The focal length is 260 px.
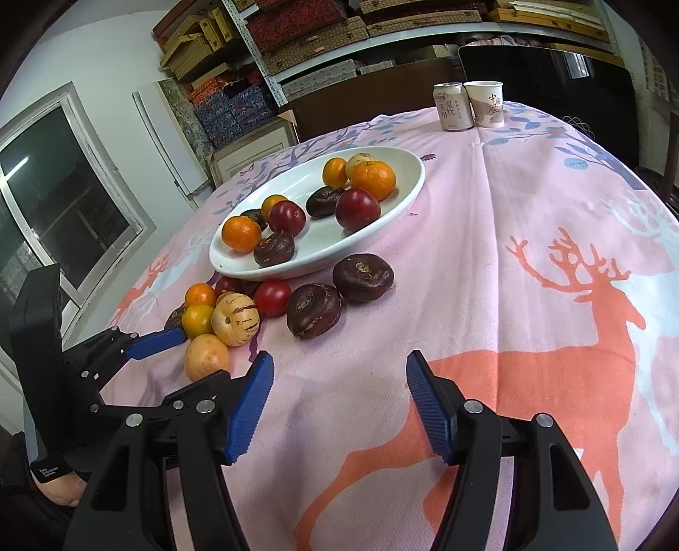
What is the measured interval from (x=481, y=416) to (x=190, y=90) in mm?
1988

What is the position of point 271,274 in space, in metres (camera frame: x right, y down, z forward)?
(-0.053, -0.011, 0.193)

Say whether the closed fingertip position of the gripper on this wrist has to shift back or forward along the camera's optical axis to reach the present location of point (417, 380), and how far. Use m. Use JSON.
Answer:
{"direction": "back", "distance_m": 0.029}

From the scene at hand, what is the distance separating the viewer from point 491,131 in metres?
0.318

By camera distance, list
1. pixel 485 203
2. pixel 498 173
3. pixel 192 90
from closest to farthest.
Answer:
1. pixel 485 203
2. pixel 498 173
3. pixel 192 90

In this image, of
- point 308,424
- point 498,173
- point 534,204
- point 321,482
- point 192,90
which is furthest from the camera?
point 192,90

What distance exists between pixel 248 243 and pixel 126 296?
368mm

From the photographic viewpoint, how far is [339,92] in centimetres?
98.5

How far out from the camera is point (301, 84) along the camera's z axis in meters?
1.025

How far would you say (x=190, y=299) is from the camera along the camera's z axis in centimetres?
22.5

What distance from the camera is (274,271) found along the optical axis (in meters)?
0.190

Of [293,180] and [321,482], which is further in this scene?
[293,180]

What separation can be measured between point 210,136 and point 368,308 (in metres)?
1.796

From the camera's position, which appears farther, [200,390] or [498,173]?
[498,173]

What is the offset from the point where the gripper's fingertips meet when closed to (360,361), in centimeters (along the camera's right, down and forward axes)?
(1.0, 0.6, 2.1)

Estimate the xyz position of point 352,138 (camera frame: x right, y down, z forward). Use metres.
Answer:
(0.026, -0.333, 0.512)

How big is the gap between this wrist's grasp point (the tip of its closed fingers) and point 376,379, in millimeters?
24

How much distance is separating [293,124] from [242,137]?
35.3 cm

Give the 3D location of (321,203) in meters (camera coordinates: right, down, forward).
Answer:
(-0.020, -0.090, 0.263)

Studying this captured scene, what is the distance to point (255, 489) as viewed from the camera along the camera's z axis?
10.7cm

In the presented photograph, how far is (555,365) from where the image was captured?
0.097 meters

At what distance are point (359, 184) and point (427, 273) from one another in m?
0.120

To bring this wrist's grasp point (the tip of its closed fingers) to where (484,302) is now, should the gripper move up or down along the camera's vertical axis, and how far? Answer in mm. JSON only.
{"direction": "up", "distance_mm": 28}

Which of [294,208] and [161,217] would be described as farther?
[161,217]

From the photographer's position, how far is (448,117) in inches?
14.13

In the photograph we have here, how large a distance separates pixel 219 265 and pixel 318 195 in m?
0.127

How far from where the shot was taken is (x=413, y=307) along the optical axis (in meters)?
0.163
